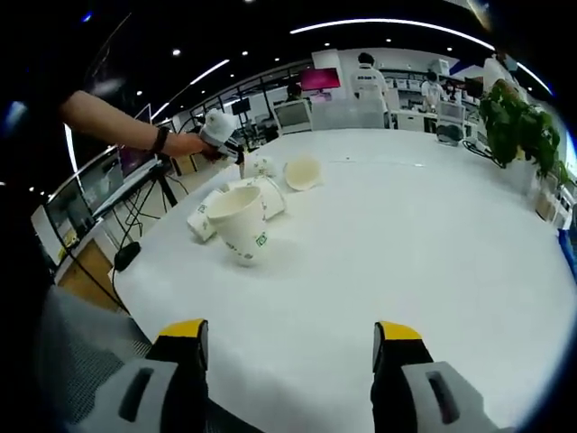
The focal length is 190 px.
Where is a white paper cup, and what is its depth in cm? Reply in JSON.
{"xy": [303, 170], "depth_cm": 38.9}
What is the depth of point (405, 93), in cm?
297.5
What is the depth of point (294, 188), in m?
0.403
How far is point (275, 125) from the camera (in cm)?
383.2
